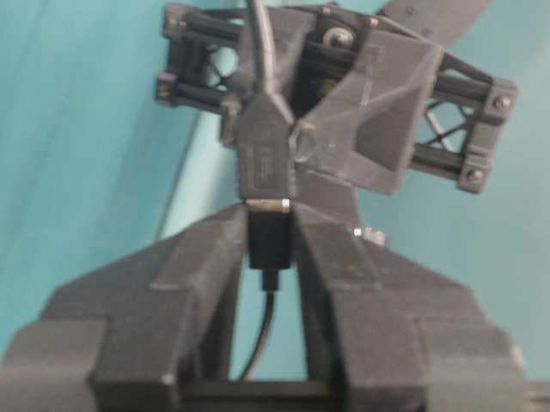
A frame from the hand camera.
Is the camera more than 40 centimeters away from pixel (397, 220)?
yes

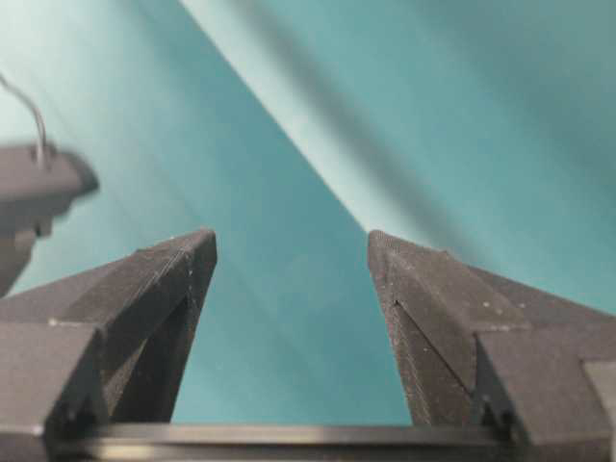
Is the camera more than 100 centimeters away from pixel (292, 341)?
no

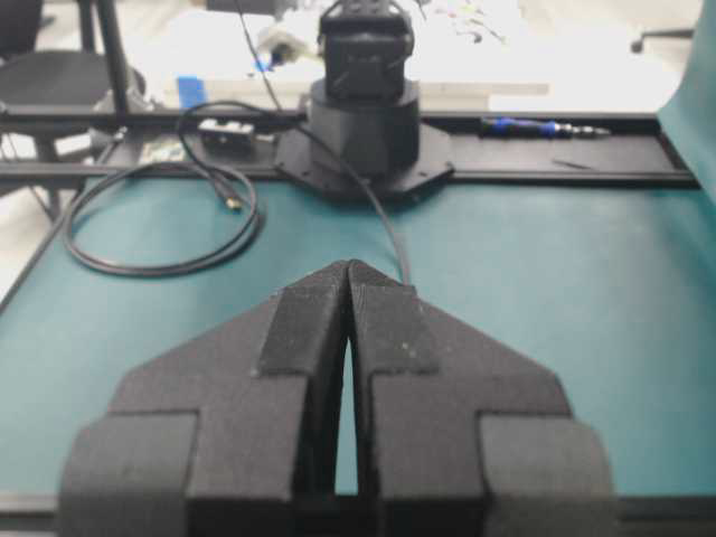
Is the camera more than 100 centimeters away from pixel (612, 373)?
no

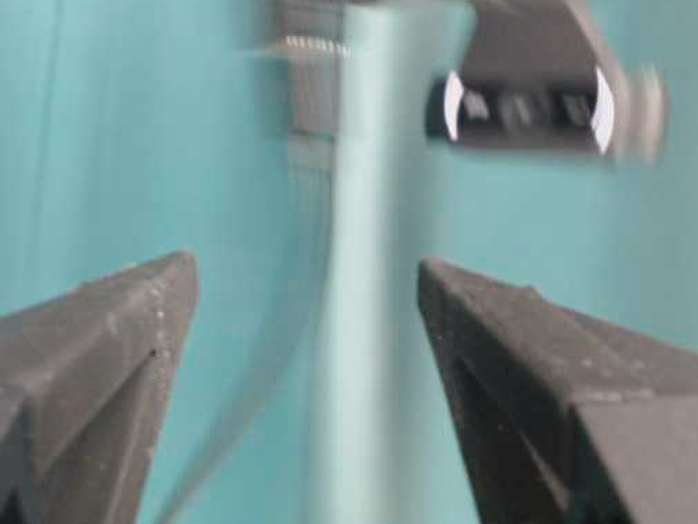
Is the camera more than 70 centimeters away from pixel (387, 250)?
no

